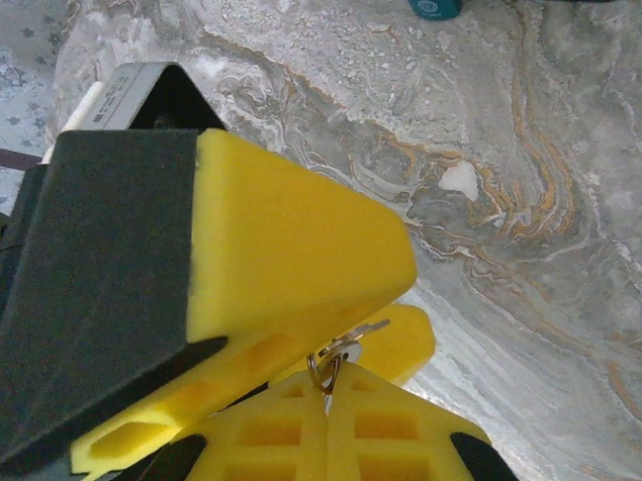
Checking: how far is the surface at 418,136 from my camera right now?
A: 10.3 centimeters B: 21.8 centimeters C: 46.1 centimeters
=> B
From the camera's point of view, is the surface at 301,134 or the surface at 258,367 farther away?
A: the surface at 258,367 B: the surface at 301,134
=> B
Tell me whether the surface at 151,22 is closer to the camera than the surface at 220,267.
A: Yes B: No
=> B
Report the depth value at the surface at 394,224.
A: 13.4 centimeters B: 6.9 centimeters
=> B
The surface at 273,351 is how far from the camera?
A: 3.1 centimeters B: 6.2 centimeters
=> B
